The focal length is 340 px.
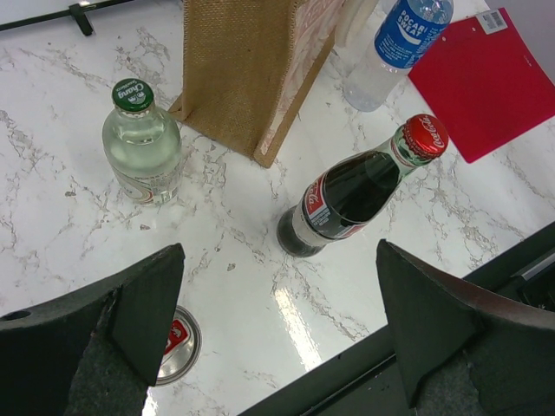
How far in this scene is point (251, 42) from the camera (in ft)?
0.967

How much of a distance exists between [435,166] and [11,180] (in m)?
0.538

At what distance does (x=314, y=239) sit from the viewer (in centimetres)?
32.8

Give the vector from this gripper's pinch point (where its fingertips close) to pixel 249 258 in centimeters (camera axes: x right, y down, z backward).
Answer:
(-3.7, 3.8, -24.2)

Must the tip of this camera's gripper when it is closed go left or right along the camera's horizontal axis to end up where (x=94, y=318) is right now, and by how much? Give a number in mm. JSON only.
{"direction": "left", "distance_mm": 42}

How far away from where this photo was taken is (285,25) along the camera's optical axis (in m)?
0.251

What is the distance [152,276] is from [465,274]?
46.1 cm

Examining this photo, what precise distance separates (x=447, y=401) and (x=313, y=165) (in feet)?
1.252

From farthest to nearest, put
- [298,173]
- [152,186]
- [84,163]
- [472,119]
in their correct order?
[472,119]
[298,173]
[84,163]
[152,186]

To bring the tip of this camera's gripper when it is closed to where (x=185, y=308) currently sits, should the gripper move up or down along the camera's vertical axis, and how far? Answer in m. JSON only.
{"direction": "down", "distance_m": 0.085}

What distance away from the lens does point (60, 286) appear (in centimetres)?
33.3

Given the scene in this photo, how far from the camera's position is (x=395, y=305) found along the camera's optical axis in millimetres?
124

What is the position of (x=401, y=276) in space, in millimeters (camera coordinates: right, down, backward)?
(41, 24, -118)

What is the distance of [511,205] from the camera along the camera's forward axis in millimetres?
524

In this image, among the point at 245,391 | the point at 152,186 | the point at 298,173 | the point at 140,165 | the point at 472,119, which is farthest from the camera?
the point at 472,119

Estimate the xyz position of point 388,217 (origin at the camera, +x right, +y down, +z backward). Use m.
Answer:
(0.143, 0.012, -0.458)

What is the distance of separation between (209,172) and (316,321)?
216mm

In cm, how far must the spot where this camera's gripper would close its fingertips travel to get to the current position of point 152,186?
20.7

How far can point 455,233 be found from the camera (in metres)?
0.479

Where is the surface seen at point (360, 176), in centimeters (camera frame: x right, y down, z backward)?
(5.7, -2.4, -24.8)

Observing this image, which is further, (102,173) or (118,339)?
(102,173)

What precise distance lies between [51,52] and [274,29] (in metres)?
0.312

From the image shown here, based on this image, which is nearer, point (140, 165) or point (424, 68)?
point (140, 165)

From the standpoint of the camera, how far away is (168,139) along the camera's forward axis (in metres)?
0.282

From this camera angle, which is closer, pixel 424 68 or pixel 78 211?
pixel 78 211

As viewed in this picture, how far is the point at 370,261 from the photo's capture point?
1.412ft
